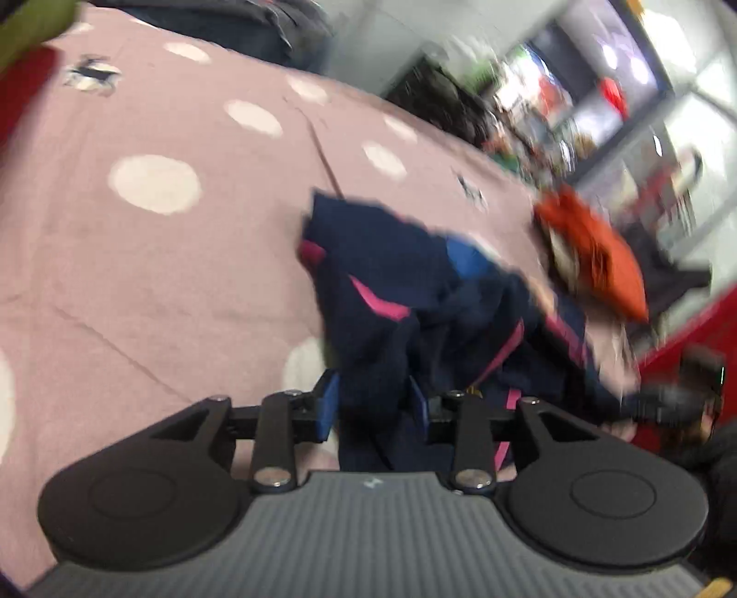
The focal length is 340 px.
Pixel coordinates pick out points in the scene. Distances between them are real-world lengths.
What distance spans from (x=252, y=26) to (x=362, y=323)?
36.36 inches

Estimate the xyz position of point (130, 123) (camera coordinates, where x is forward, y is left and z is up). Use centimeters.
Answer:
(18.8, 18.7, 13.4)

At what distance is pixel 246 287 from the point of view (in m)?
0.177

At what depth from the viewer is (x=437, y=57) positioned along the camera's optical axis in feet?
3.593

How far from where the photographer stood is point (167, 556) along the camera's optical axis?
3.3 centimetres

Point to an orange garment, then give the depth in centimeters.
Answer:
(594, 258), 50.9 centimeters

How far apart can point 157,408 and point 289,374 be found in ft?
0.225

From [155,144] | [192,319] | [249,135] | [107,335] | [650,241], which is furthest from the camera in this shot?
[650,241]

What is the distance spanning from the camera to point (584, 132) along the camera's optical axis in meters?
3.484

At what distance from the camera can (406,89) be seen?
116.5cm

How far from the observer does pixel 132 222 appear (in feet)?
0.491

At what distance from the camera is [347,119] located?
451 millimetres

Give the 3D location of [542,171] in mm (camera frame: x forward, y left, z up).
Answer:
(3990, -2266, 1690)

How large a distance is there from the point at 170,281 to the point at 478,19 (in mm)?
1768

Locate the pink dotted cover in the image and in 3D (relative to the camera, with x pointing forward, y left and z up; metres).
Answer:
(138,276), at (0.137, 0.113, 0.010)

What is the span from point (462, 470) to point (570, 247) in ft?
1.985

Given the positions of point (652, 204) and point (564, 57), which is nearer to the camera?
point (652, 204)

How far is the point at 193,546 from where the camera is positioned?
3.7 cm

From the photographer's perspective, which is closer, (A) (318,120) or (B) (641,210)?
(A) (318,120)
